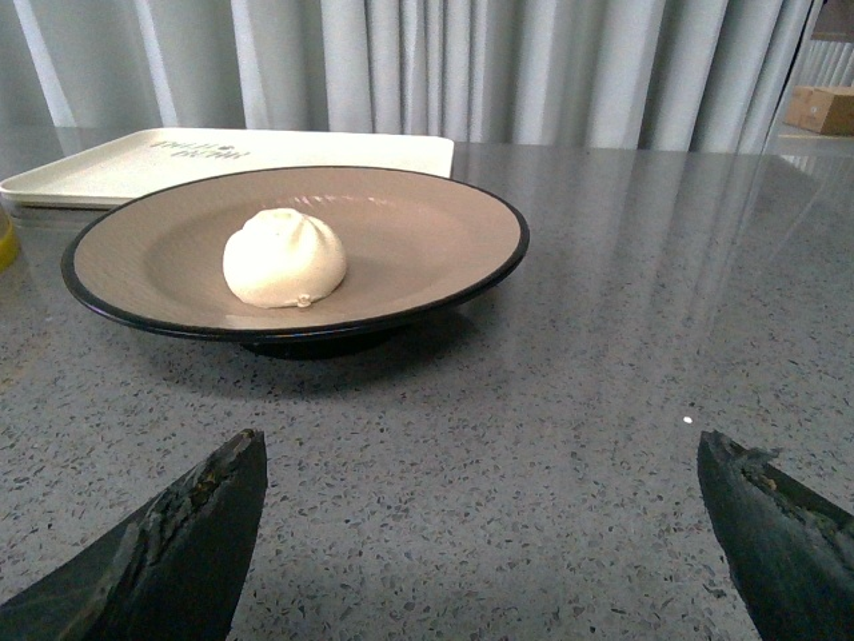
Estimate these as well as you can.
To get rid of the off-white bun with a single half-width crop, which side should I cut away, right or left?
left
If this photo were placed immediately to the left of another photo, would the off-white bun be closer to the join than to this photo's outer edge?
no
